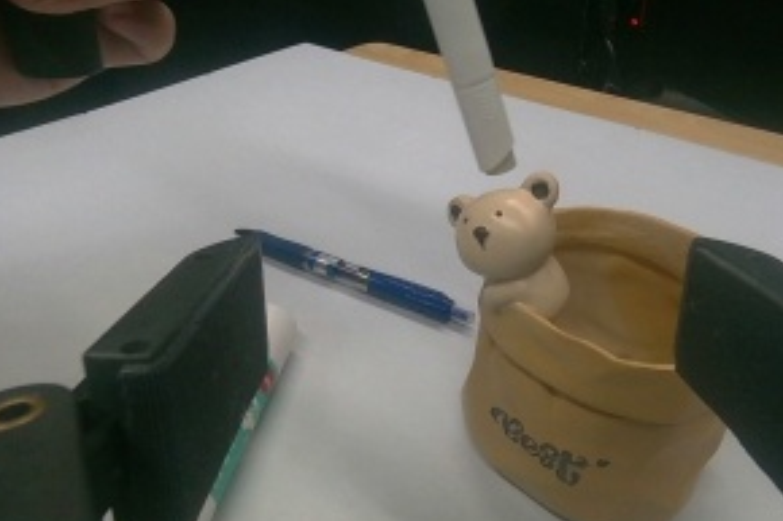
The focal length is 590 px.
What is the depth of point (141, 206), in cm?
37.4
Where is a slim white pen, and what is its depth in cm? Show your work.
Pixel: (465, 74)
Endpoints: (441, 45), (482, 32)
Apparent size = sqrt((482 - 441)**2 + (45 - 32)**2) = 43 px
Actual size ~ 1.2 cm
Depth = focal length * actual size / apparent size = 590 * 1.2 / 43 = 16.5 cm
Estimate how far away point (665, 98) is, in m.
1.938
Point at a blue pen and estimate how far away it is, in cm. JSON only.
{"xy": [406, 295], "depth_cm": 27.4}
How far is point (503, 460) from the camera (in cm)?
19.0
